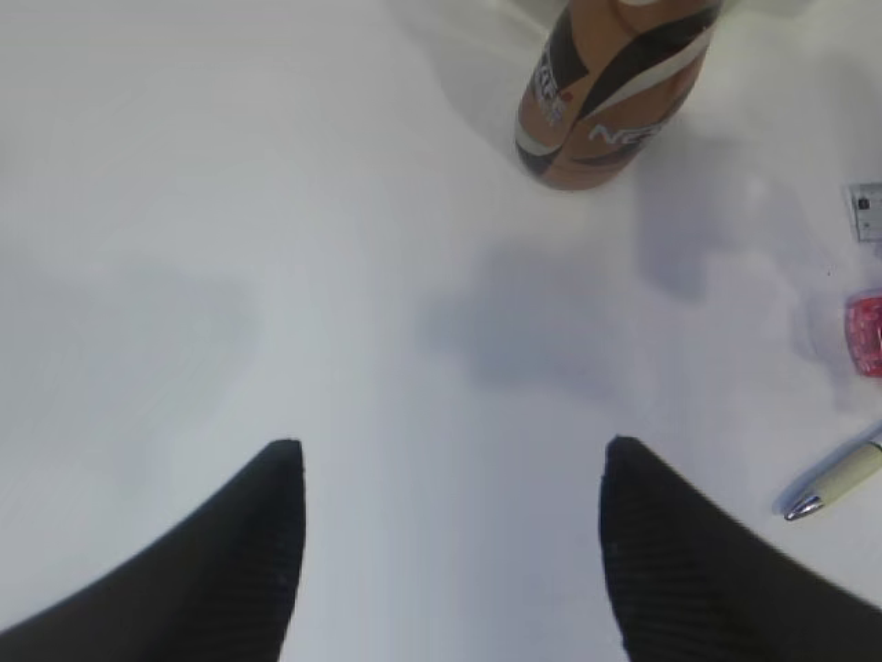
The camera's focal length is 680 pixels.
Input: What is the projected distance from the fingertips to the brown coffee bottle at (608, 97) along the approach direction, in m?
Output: 0.156
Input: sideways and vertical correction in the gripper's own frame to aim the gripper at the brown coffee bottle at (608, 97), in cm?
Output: right: 5.7; up: 5.6
